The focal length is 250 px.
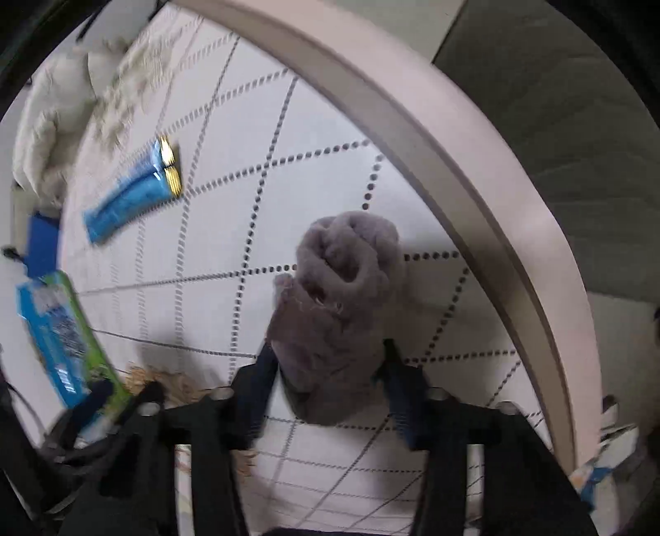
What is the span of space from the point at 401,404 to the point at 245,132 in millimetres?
153

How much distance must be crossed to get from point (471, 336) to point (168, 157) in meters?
0.222

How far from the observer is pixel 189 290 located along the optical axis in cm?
15.9

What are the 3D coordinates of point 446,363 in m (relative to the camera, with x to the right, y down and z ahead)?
(0.068, 0.048, 0.128)

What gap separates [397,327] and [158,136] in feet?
0.697

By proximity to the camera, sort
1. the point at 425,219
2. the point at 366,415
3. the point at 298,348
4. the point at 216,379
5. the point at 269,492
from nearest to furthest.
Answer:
the point at 298,348 < the point at 425,219 < the point at 366,415 < the point at 216,379 < the point at 269,492

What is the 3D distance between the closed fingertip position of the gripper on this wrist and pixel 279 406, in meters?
0.073

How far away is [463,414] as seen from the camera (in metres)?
0.061

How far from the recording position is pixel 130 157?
0.148 m

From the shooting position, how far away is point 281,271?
0.456 feet

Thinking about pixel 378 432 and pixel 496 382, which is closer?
pixel 496 382

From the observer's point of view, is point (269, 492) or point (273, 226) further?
point (269, 492)

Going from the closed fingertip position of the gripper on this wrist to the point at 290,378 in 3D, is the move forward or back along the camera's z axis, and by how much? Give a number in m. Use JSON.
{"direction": "back", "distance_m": 0.039}

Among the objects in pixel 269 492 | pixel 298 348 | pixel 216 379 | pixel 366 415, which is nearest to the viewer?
pixel 298 348

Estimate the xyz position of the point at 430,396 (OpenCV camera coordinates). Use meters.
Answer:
(0.033, 0.038, 0.071)

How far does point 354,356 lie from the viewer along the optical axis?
3.55 inches

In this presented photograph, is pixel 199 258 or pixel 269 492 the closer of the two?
pixel 199 258

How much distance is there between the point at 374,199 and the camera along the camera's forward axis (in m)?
0.118

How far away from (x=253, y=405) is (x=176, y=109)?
0.195 metres

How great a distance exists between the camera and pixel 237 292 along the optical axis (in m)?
0.150

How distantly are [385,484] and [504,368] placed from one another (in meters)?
0.145

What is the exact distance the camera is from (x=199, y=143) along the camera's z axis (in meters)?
0.133

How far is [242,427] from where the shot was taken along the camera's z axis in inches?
2.39

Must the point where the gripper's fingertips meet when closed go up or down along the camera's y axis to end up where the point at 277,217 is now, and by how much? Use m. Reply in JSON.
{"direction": "up", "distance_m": 0.070}

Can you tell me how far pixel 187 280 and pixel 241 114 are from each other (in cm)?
11.5

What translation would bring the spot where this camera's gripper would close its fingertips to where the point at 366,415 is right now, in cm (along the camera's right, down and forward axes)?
(2.5, 5.3, 2.0)

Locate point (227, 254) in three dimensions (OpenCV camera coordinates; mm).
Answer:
(-60, -15, 145)
